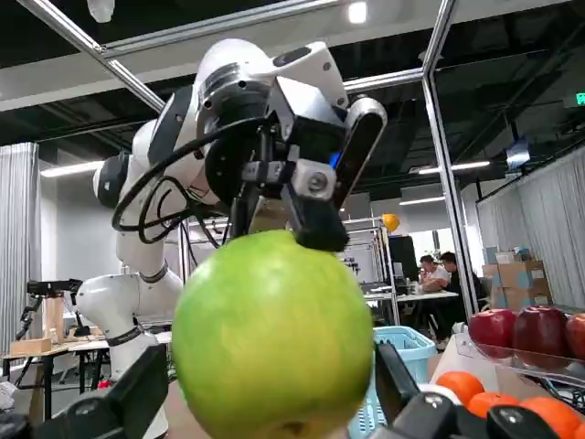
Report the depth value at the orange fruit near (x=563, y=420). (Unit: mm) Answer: 394
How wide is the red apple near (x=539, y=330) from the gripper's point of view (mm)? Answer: 63
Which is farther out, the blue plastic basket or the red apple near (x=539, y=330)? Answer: blue plastic basket
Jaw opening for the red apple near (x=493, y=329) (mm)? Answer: 68
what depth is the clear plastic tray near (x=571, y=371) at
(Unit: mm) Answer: 430
